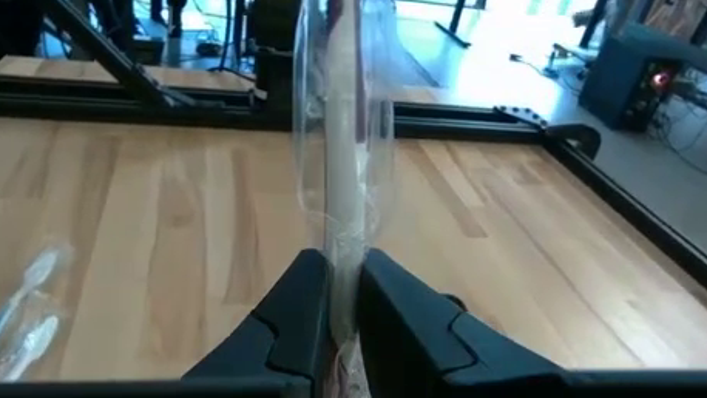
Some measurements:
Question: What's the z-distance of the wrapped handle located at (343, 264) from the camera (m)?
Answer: 0.101

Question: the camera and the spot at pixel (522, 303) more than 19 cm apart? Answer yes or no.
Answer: Yes

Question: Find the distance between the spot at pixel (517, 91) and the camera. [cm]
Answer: 340.4

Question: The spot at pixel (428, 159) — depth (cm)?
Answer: 60.2

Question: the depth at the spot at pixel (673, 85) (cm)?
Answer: 314.0

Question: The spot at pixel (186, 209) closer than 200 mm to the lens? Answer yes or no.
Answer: No

